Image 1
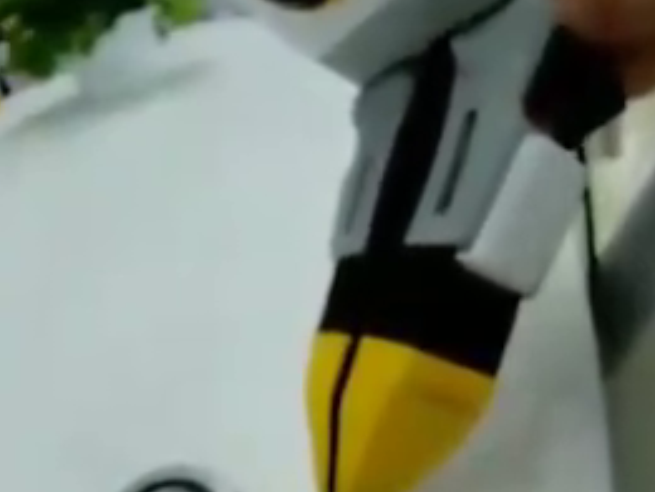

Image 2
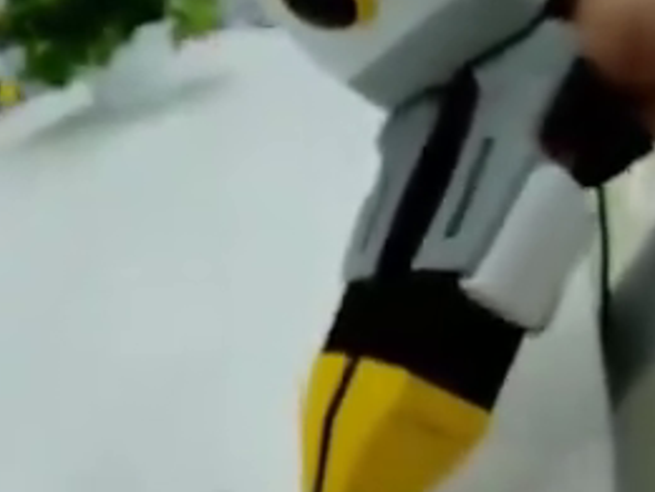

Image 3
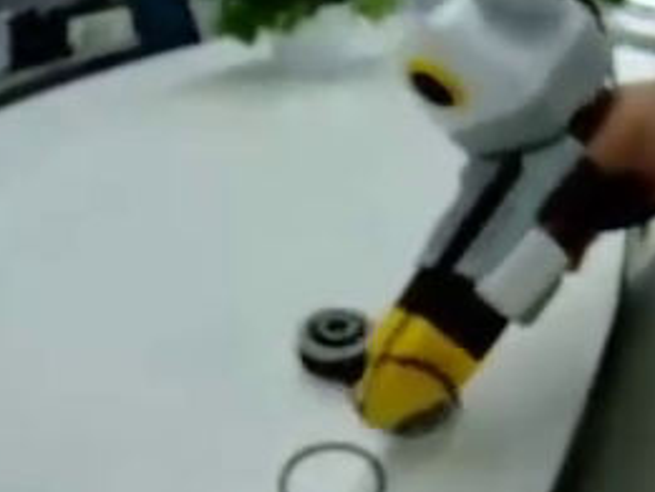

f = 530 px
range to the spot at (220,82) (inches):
36.9
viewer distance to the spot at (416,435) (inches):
9.3
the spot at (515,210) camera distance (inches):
7.6
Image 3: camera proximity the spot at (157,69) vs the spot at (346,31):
spot at (346,31)
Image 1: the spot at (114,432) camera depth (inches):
7.4
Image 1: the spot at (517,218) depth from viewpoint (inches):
4.0
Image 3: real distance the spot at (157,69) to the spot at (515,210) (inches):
44.7
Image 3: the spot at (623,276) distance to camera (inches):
13.9
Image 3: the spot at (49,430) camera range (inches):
9.5
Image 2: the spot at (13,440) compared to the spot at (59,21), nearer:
spot at (13,440)
